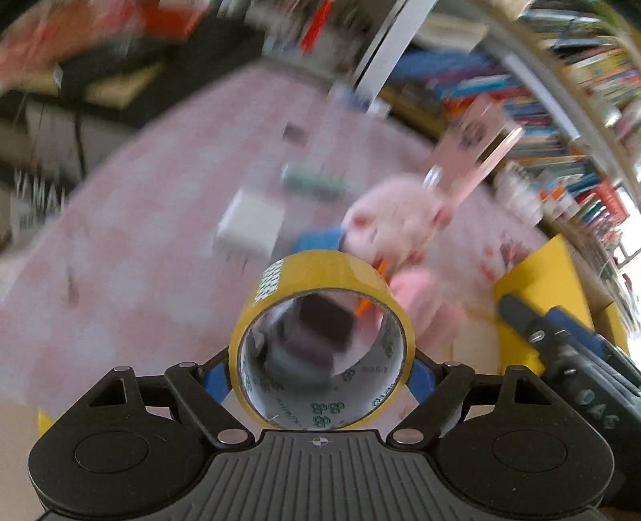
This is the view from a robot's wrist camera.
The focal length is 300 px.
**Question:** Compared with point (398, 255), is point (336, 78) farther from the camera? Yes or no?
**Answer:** Yes.

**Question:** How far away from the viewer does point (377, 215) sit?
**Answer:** 23.5 centimeters.

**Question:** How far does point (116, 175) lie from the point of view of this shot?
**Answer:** 21.3 centimeters.

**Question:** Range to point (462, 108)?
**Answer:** 52.0 centimeters.

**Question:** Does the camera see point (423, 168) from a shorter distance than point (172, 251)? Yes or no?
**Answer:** No.

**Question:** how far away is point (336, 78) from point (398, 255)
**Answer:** 51.5 centimeters.

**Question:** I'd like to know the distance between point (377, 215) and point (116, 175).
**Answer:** 23.6 centimeters.

